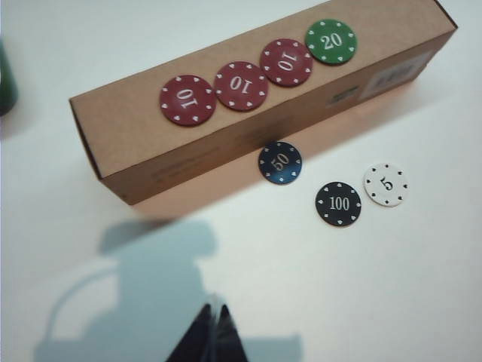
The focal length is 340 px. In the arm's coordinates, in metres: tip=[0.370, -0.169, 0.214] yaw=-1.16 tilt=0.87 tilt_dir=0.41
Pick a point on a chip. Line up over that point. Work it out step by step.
Chip: at (330, 39)
Going straight down, the gripper lands at: (231, 314)
Error right in the image ≈ 0.067 m
Error up in the image ≈ 0.194 m
Image right, in the arm's axes = (cos(yaw), sin(yaw)) = (cos(-1.16), sin(-1.16)) = (0.399, -0.917)
Image up, in the arm's axes = (-sin(yaw), cos(yaw)) = (0.917, 0.399)
Move = error right × image right + error up × image up = 0.067 × (0.399, -0.917) + 0.194 × (0.917, 0.399) = (0.205, 0.016) m
Target = tip + move = (0.370, -0.169) + (0.205, 0.016) = (0.575, -0.153) m
Length of the move = √(0.205² + 0.016²) = 0.206 m
Already lined up (within 0.02 m)? 0.206 ≥ 0.02, so no
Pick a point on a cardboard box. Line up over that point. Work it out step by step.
Cardboard box: at (141, 154)
Going straight down, the gripper lands at: (231, 314)
Error right in the image ≈ -0.062 m
Error up in the image ≈ 0.098 m
Image right, in the arm's axes = (cos(yaw), sin(yaw)) = (cos(-1.16), sin(-1.16)) = (0.399, -0.917)
Image up, in the arm's axes = (-sin(yaw), cos(yaw)) = (0.917, 0.399)
Move = error right × image right + error up × image up = -0.062 × (0.399, -0.917) + 0.098 × (0.917, 0.399) = (0.065, 0.096) m
Target = tip + move = (0.370, -0.169) + (0.065, 0.096) = (0.435, -0.073) m
Length of the move = √(0.065² + 0.096²) = 0.116 m
Already lined up (within 0.02 m)? 0.116 ≥ 0.02, so no
